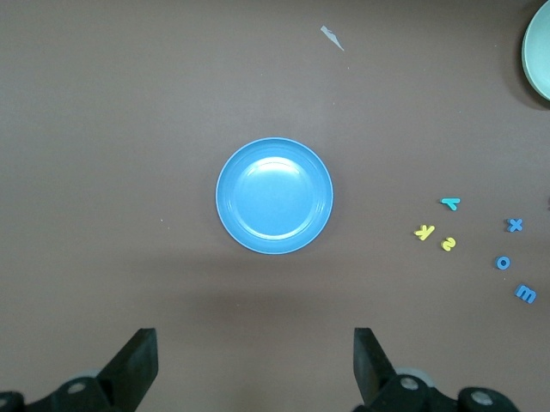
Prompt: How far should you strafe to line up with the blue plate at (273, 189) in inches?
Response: Right: 0.1 inches

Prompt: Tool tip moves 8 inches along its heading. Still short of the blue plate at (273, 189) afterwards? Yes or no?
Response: Yes

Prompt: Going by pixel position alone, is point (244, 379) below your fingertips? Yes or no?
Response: Yes

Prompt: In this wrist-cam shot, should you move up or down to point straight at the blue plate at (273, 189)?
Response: Up

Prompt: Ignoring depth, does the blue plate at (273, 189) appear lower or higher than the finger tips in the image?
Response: Higher

